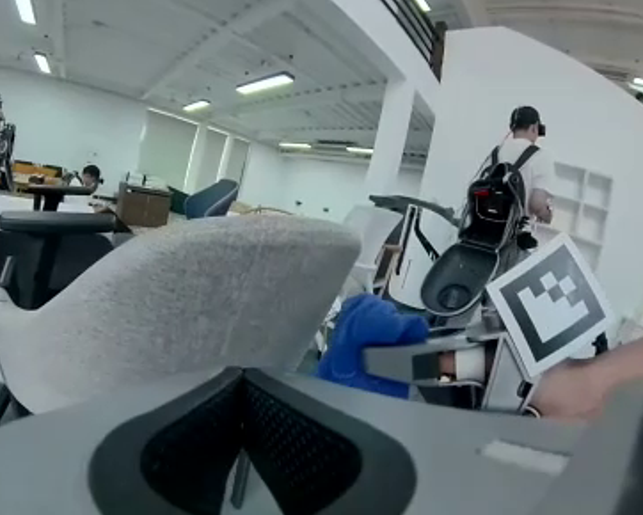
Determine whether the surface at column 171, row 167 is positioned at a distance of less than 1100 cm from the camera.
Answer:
Yes.
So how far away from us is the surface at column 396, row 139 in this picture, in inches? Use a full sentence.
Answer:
The surface at column 396, row 139 appears at a camera distance of 107.0 in.
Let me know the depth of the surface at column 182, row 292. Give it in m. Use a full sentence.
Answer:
The surface at column 182, row 292 has a depth from the camera of 0.143 m.
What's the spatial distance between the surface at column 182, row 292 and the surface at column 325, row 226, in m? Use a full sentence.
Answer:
The estimated distance from the surface at column 325, row 226 to the surface at column 182, row 292 is 0.108 m.
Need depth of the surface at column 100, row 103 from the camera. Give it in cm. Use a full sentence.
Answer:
Looking through the camera, the surface at column 100, row 103 is about 338.2 cm away.
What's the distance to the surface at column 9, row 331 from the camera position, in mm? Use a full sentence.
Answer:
Measured from the camera, the surface at column 9, row 331 is 131 mm away.
